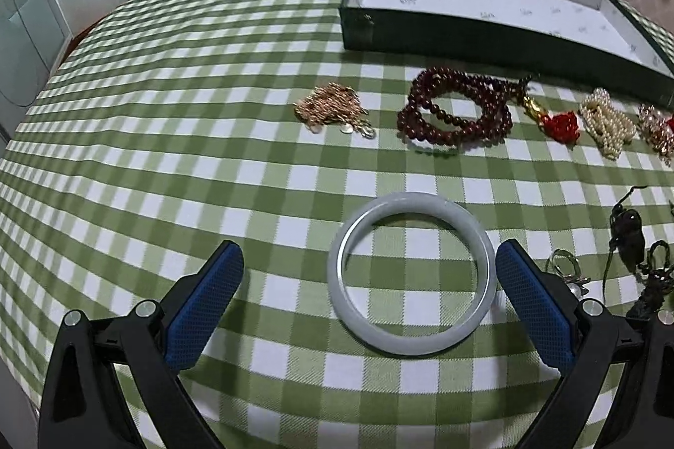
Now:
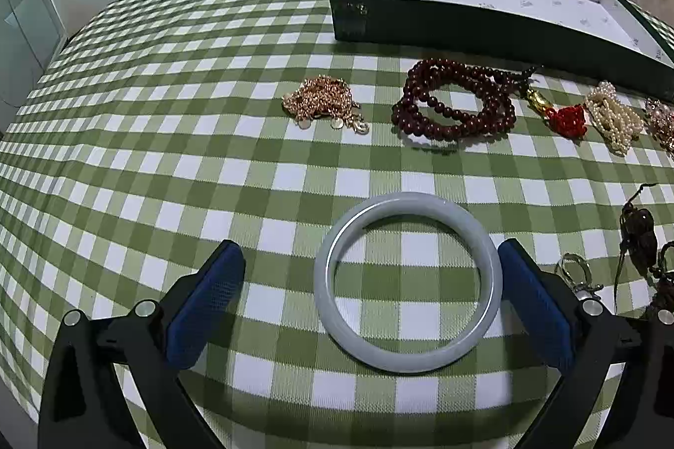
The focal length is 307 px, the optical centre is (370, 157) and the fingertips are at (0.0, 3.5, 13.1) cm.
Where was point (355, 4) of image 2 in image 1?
[363, 16]
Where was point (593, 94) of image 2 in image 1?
[587, 101]
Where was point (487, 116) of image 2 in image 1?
[485, 122]
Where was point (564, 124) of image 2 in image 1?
[558, 129]
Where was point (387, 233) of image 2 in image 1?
[392, 229]
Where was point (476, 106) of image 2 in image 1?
[475, 113]
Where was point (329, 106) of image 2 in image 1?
[339, 113]
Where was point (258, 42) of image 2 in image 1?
[270, 50]
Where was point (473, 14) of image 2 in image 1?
[474, 25]
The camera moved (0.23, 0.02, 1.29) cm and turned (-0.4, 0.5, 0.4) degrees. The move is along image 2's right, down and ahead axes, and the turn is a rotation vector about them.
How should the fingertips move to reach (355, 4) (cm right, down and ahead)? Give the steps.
Same point in image 1: (363, 16)
Lens distortion: too large to triangulate
Depth by eye ~ 17.3 cm
Right of the camera ~ -0.9 cm
Down from the camera ~ -9.5 cm
From the fingertips = (right, down, depth) - fingertips = (-0.9, -9.5, 17.3) - (0.0, 3.5, 13.1) = (-0.9, -13.0, 4.2) cm
Between the fingers? no
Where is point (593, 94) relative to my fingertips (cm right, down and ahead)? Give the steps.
Same point in image 1: (587, 101)
Lens distortion: too large to triangulate
Depth by eye ~ 16.1 cm
Right of the camera ~ 14.9 cm
Down from the camera ~ -4.2 cm
From the fingertips = (right, down, depth) - fingertips = (14.9, -4.2, 16.1) - (0.0, 3.5, 13.1) = (14.9, -7.7, 3.0) cm
Between the fingers? no
